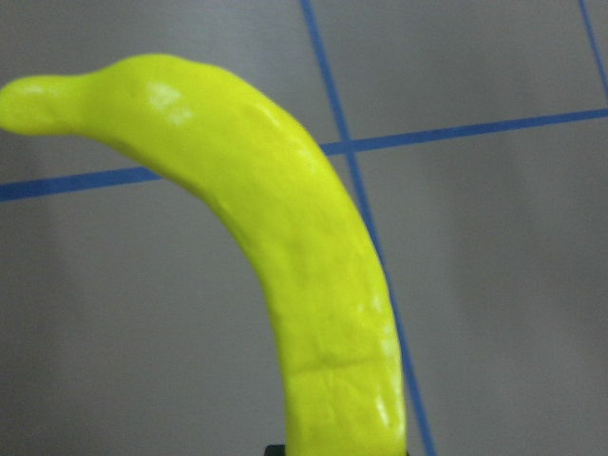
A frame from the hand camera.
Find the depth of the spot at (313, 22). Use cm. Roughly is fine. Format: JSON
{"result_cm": 37}
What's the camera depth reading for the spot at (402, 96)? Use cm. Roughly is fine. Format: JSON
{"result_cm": 40}
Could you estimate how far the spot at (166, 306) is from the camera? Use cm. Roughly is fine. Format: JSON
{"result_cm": 29}
